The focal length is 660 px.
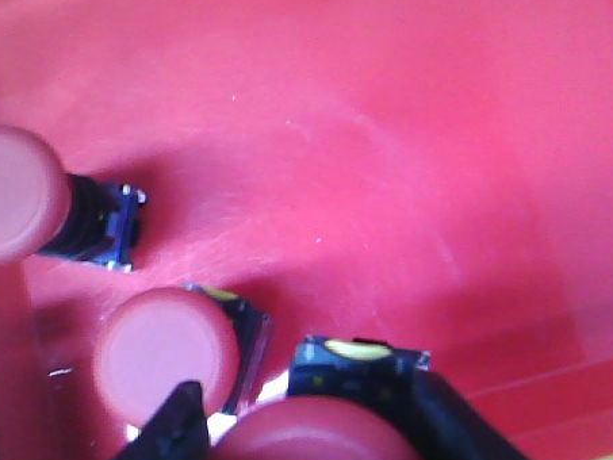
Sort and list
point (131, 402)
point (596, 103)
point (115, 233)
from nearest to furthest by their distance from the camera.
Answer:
point (131, 402)
point (115, 233)
point (596, 103)

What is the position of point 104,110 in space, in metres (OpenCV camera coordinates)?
(-0.080, -0.047, 0.267)

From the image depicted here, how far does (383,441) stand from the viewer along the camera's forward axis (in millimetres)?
87

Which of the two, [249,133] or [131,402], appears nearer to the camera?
[131,402]

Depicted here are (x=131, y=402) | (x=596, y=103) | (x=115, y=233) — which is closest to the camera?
(x=131, y=402)

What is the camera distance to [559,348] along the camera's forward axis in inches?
9.55

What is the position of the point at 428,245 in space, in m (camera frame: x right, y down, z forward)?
(0.046, 0.006, 0.253)

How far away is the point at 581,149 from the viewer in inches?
9.97

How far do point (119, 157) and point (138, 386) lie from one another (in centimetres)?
11.9

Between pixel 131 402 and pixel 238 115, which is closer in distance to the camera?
pixel 131 402

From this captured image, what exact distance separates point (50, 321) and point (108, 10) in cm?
12.6

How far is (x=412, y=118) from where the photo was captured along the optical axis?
0.260m

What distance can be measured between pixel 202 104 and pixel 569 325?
16.2 cm

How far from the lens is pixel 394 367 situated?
0.354 feet

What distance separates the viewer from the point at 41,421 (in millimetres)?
245

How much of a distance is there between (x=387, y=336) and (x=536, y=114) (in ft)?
0.334

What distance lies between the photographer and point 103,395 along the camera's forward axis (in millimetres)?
173

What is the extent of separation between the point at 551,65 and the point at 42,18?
20.2 centimetres

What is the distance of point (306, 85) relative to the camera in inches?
10.38

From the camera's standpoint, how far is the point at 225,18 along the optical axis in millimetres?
269

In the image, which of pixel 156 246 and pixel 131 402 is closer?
pixel 131 402

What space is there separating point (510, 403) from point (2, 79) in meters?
0.232

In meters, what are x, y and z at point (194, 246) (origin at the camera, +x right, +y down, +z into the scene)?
(-0.043, 0.007, 0.257)
